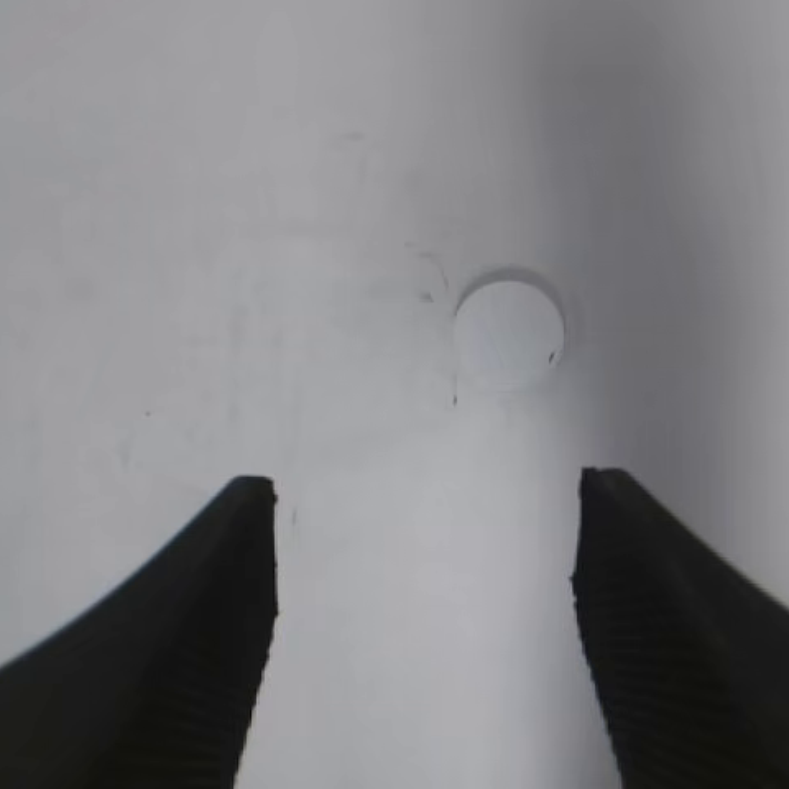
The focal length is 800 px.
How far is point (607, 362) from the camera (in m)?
0.276
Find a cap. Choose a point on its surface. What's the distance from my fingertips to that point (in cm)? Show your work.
Where the fingertips would meet: pixel (426, 533), depth ≈ 12.1 cm
Cap: pixel (510, 329), depth ≈ 27.8 cm
Ahead = object depth − fingertip depth = 27.8 − 12.1 = 15.7 cm
Right of the fingertips ≈ 2.7 cm
Down from the fingertips ≈ -3.8 cm
Straight-line distance = √(ahead² + right² + down²) = √(15.7² + 2.7² + (-3.8)²) = 16.4 cm
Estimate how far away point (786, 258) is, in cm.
26.5
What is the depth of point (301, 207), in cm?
28.4
